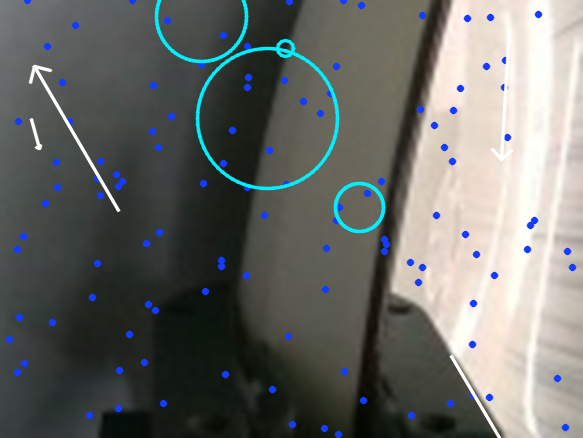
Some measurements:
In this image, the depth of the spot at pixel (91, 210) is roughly 4.4 inches.
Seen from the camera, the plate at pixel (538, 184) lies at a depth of 9.3 inches.
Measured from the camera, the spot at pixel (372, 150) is 3.3 inches away.
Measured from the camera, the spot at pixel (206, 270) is 5.3 inches away.
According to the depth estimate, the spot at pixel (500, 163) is 9.0 inches from the camera.
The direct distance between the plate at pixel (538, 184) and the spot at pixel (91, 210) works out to 6.0 inches.
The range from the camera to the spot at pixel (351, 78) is 3.4 inches.
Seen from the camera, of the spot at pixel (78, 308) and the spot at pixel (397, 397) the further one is the spot at pixel (78, 308).
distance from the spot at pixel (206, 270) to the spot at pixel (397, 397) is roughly 2.3 inches
